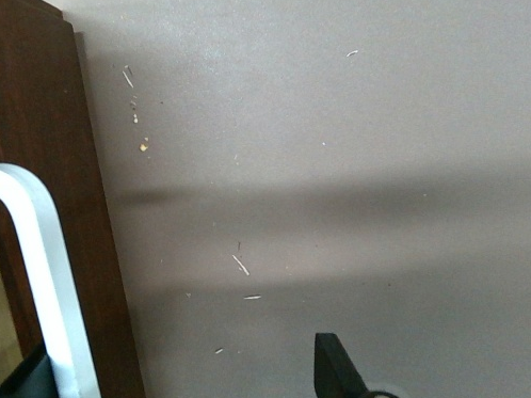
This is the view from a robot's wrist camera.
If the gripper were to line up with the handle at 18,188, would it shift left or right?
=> Left
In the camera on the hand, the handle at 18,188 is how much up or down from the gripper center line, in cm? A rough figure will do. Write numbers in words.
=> Up by seven centimetres
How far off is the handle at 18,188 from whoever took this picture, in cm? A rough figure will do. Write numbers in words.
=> Twelve centimetres
